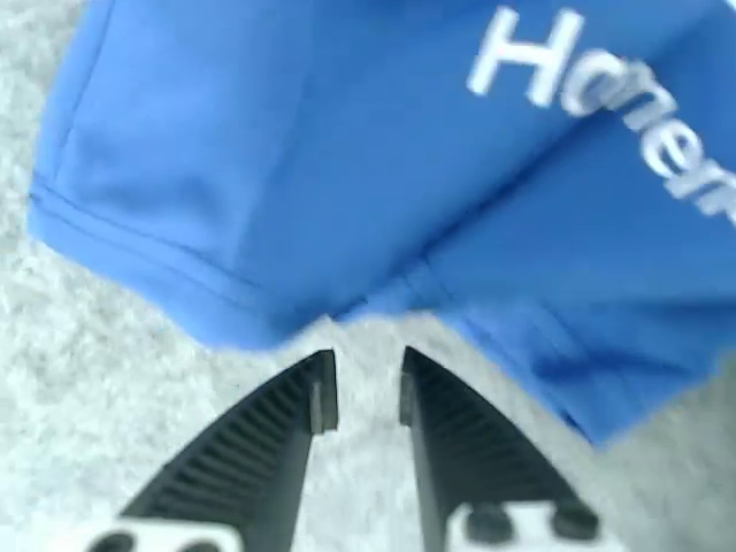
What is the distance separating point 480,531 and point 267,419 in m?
0.049

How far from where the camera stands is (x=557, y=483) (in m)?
0.084

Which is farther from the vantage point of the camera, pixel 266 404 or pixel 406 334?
pixel 406 334

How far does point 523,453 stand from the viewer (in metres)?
0.092

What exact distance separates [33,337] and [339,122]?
10.6cm

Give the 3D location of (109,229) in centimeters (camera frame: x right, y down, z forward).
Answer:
(-5.6, -0.9, 11.8)

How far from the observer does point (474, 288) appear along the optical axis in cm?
13.2

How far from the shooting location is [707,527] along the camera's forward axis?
0.209 metres

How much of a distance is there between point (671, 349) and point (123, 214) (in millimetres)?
150

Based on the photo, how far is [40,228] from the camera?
11.8 centimetres

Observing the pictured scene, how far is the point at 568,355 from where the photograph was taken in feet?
0.508

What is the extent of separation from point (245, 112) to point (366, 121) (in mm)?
26

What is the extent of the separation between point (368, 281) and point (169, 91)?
0.202 ft

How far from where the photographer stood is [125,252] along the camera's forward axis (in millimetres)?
120

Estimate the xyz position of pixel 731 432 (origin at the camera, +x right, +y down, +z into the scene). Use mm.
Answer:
(129, 56, 179)

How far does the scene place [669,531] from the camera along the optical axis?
20.8cm

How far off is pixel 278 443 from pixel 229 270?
4.2 cm

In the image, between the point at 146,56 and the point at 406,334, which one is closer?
the point at 146,56

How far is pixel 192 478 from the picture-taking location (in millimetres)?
89

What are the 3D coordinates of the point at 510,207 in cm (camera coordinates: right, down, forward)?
(3.7, -1.5, 12.8)
